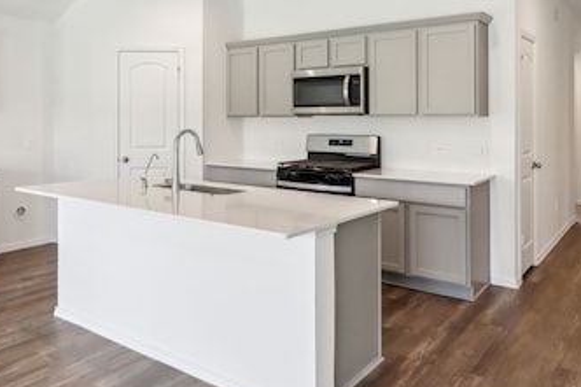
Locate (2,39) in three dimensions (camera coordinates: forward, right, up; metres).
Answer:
(5.09, -2.86, 1.53)

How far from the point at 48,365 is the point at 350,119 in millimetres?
3465

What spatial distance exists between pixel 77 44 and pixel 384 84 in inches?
122

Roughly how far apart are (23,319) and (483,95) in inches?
150

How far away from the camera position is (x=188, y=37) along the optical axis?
211 inches

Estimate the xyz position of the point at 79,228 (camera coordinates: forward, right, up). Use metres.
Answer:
(3.55, -1.39, -0.23)

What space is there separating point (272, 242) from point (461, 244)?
81.5 inches

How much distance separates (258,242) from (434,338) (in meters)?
1.51

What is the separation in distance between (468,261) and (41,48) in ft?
14.8

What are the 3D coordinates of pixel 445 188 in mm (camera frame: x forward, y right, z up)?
(4263, 1124, 56)

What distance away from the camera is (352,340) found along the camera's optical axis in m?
2.90

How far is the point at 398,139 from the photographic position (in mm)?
5172

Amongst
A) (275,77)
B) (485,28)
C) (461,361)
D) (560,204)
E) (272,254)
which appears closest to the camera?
(272,254)

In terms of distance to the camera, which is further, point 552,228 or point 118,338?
point 552,228

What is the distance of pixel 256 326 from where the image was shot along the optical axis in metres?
2.73

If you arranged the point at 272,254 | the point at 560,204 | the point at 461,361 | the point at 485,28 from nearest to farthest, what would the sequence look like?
1. the point at 272,254
2. the point at 461,361
3. the point at 485,28
4. the point at 560,204

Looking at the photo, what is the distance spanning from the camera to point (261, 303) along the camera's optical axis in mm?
2704

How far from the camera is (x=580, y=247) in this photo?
20.1 ft

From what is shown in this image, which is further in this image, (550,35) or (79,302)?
(550,35)

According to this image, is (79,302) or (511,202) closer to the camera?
(79,302)

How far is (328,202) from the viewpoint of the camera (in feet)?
10.1

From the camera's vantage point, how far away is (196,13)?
17.5ft

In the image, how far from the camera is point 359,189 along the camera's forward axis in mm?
4632
